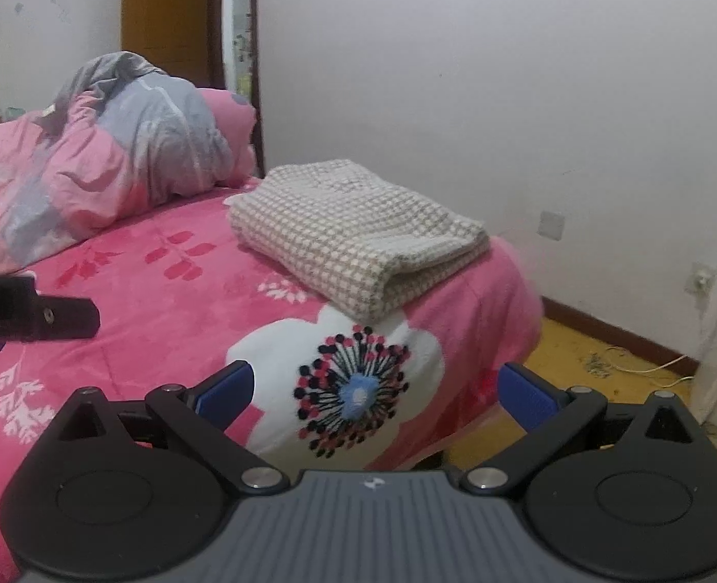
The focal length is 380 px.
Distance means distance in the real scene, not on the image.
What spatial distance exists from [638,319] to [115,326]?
1.295 m

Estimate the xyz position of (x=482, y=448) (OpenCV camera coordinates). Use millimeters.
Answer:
(278, 359, 788)

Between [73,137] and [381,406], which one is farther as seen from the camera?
[73,137]

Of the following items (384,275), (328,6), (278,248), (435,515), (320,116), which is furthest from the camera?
(320,116)

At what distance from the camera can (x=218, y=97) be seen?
0.795 metres

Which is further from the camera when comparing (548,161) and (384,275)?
(548,161)

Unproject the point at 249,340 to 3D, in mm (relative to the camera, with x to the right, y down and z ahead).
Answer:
(-101, 46, 345)

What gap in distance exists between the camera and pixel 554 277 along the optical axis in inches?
45.25

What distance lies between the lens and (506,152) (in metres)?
1.115

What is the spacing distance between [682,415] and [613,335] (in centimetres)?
122.4

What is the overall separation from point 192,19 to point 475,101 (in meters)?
2.291

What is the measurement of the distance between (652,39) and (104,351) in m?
1.307

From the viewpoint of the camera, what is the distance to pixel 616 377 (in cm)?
91.8

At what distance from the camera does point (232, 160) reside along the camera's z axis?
31.25 inches

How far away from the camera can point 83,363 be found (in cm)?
31.7

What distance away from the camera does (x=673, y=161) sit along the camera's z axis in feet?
2.396

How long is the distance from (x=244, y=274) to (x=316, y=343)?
0.176 metres

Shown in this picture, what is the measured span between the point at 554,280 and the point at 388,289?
98.5 cm

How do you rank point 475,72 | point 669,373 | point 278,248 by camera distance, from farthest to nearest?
point 475,72, point 669,373, point 278,248

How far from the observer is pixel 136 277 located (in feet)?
1.588

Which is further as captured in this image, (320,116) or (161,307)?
(320,116)

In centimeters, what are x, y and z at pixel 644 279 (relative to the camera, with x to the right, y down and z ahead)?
(85.4, -2.8, 91.4)

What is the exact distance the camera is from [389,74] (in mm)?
1311
